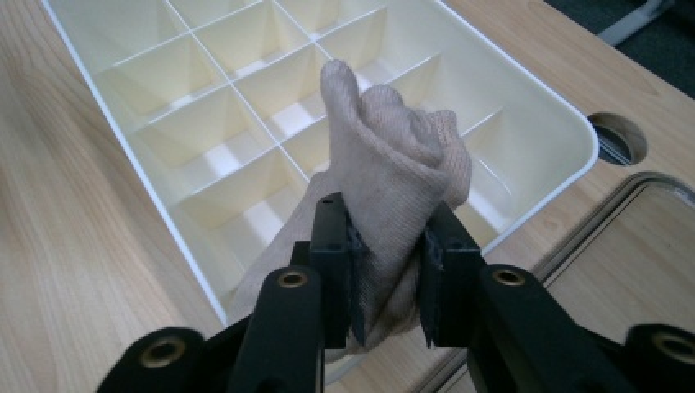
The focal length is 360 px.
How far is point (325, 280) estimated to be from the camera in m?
0.073

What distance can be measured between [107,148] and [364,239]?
0.827 feet

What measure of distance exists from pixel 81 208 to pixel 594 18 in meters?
1.534

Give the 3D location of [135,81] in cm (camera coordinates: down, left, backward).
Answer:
(-7.8, 14.4, -24.1)

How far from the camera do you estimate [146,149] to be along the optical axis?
0.208 metres

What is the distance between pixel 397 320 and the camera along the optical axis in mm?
90

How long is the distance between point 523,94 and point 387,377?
0.178 m

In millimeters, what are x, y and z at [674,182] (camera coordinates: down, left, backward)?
(-10, -230, -248)

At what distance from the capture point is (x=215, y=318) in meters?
0.209

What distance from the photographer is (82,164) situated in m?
0.251

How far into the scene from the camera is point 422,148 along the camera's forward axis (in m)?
0.081

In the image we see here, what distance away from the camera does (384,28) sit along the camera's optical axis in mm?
273

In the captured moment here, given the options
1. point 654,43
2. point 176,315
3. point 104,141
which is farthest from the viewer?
point 654,43

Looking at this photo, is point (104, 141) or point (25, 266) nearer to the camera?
point (25, 266)

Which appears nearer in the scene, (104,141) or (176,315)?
(176,315)

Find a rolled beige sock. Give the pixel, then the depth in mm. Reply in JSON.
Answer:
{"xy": [394, 172], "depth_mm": 79}

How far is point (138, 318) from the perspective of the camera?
20.8 centimetres

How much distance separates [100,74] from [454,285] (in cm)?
24.3
